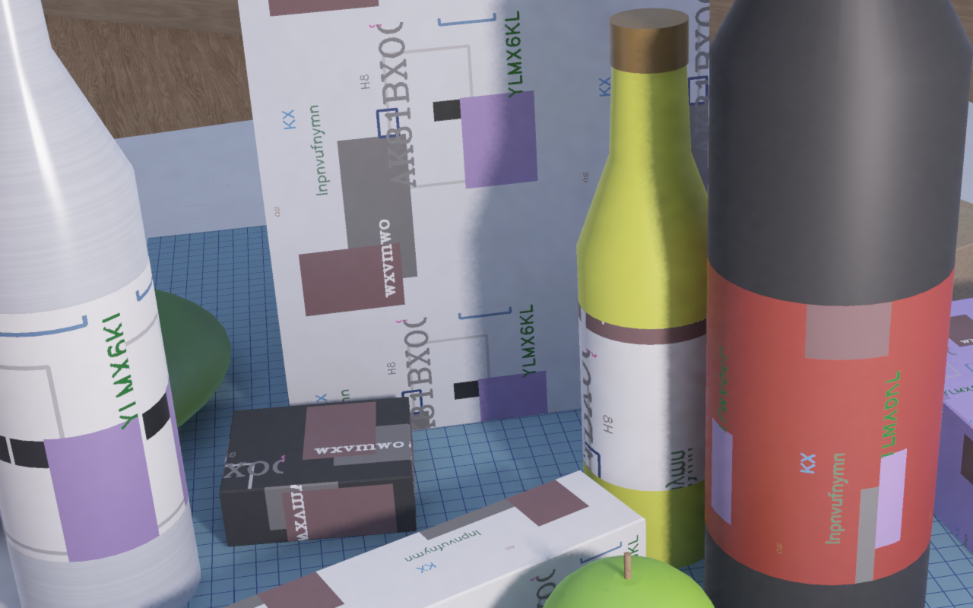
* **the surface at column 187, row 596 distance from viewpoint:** 63 cm.
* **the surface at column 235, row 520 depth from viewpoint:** 66 cm.
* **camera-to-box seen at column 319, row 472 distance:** 67 cm.
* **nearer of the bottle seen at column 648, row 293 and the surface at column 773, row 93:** The surface at column 773, row 93.
